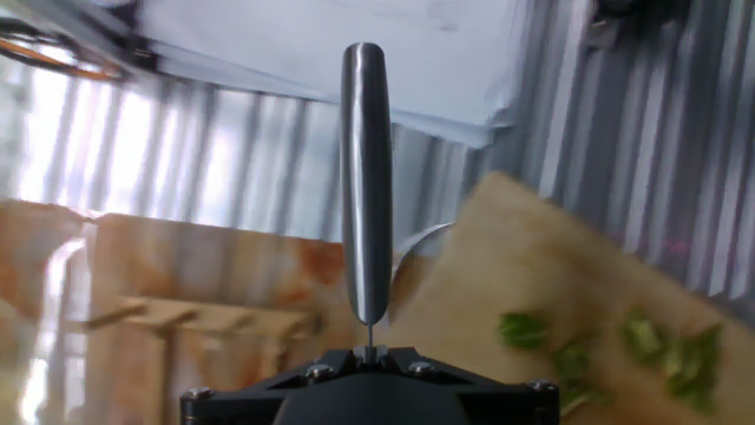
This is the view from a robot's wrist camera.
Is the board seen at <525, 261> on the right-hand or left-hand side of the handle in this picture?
right
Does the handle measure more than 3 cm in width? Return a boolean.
false
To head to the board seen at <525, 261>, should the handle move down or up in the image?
down
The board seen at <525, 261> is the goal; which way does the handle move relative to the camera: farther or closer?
farther
